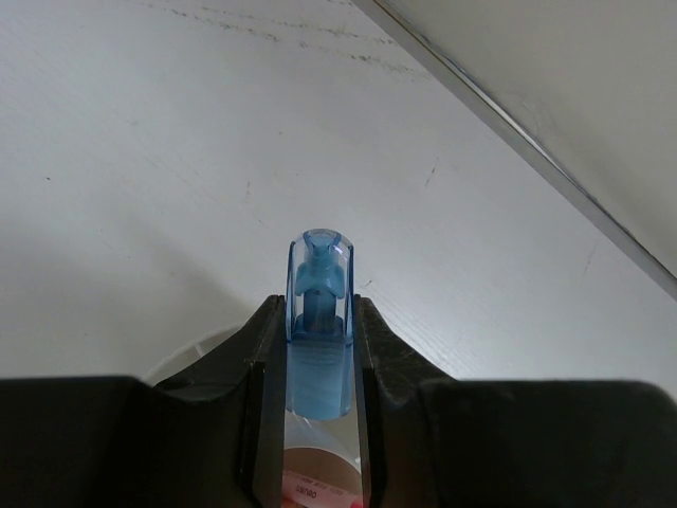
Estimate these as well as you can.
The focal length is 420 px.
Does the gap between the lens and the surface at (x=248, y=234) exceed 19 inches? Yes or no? no
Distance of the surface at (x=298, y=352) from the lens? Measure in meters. It's 0.142 meters away.
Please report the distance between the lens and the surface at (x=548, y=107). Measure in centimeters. About 31.5 centimeters.
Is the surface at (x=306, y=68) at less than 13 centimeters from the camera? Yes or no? no
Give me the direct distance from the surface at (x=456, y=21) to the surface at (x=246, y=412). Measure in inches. They're about 12.8 inches apart.
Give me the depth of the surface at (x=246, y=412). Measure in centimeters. Roughly 7.5 centimeters.
